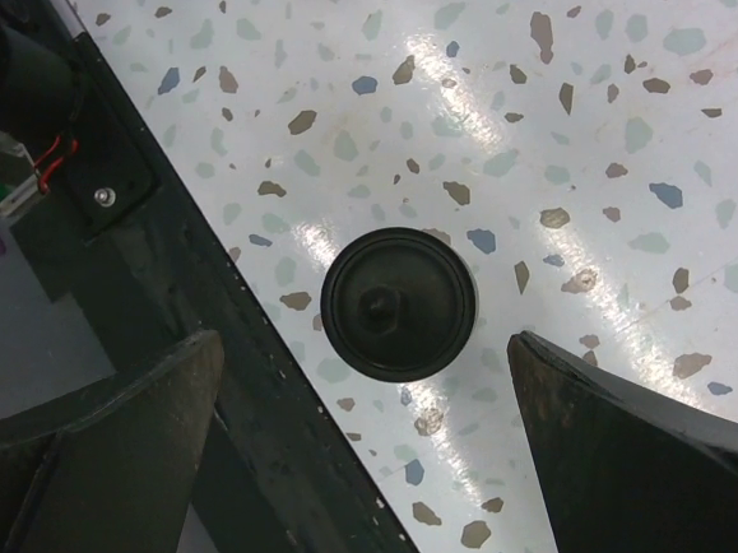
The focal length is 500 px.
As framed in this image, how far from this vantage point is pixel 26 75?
29.8 cm

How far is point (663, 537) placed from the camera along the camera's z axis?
73 millimetres

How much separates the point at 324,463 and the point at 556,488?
0.220 meters

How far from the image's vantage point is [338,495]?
1.010 ft

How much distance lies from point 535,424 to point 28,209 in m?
0.380

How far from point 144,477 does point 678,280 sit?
0.916ft

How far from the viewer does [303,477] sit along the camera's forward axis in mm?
312

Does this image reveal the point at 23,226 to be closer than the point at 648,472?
No

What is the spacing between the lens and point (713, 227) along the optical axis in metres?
0.271

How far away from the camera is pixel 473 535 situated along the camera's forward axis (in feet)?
0.960

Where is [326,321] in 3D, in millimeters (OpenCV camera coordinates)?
(-17, 18, 202)

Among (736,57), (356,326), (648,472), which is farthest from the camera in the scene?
(736,57)

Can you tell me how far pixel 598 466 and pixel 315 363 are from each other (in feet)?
0.772

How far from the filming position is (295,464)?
31.3 cm

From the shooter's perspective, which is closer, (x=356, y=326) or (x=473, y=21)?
(x=356, y=326)

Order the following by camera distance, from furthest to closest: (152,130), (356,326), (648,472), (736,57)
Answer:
1. (152,130)
2. (736,57)
3. (356,326)
4. (648,472)

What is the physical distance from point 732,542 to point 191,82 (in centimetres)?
36.3

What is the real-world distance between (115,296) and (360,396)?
182mm

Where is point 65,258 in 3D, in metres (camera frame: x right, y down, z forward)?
(-0.214, -0.013, 0.350)

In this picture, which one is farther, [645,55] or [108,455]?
[645,55]

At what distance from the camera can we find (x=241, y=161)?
12.99 inches

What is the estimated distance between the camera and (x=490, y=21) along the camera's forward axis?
11.74 inches

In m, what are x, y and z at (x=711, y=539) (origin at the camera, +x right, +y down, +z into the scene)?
(0.044, 0.034, 0.063)
